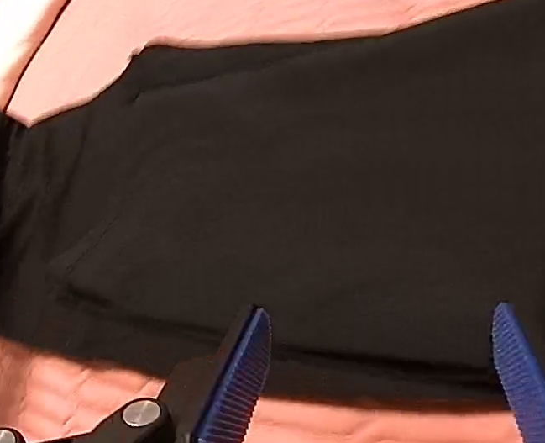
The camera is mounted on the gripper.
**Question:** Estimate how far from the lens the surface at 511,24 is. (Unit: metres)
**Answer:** 0.221 m

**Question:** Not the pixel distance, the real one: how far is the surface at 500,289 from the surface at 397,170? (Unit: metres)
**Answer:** 0.075 m

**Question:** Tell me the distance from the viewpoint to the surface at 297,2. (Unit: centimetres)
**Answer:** 38.2 cm

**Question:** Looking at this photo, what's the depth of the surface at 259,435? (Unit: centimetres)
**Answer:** 21.4 cm

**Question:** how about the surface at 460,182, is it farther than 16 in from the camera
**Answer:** no

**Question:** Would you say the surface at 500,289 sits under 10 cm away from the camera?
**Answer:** no

